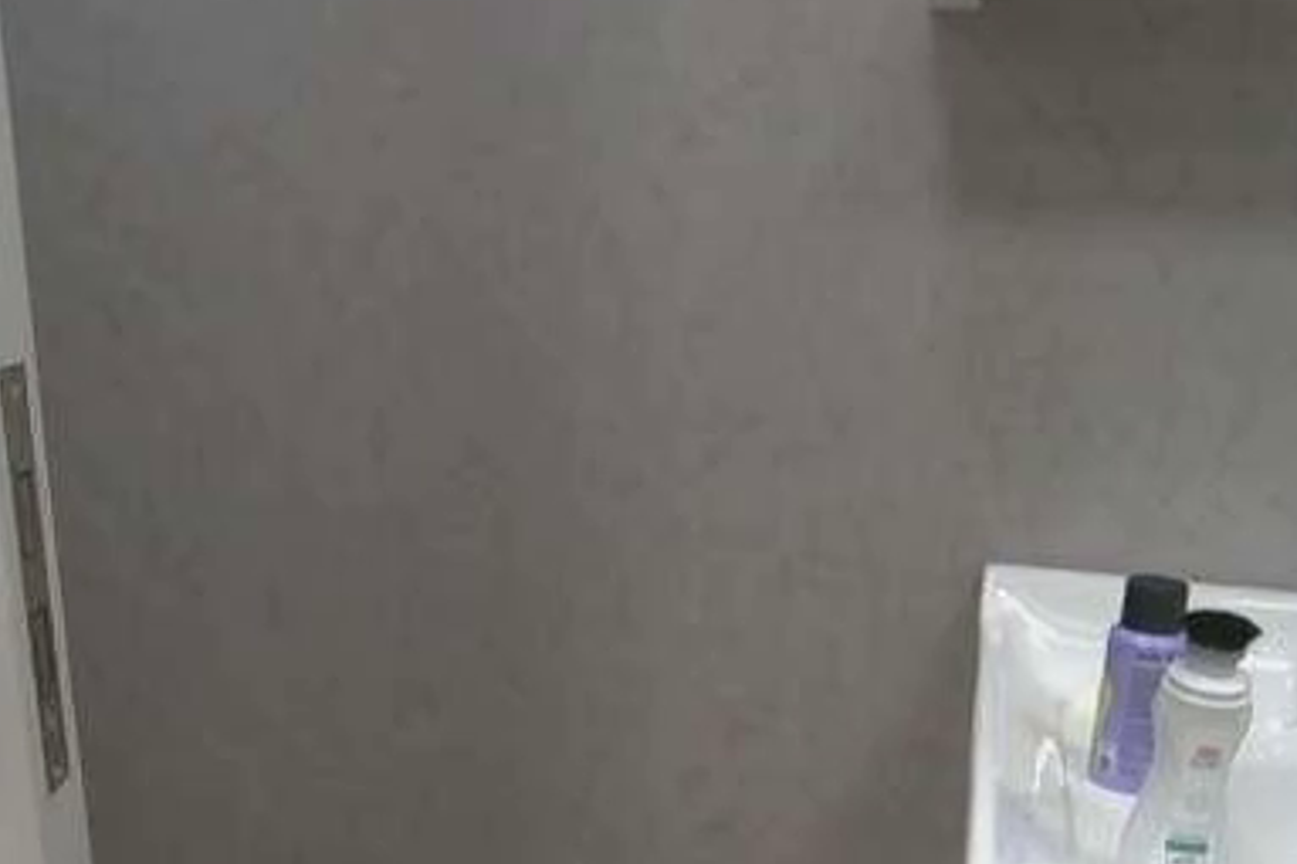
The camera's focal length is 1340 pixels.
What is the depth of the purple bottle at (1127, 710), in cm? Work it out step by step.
Actual size ~ 12.9 cm
Opposite edges: (1105, 789), (1165, 577)
Size in the image = sqrt((1165 - 1105)**2 + (789 - 577)**2) = 220 px
Depth = focal length * actual size / size in the image = 1340 * 12.9 / 220 = 78.6 cm
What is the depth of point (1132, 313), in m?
0.885
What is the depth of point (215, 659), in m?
1.156
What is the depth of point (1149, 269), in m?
0.875
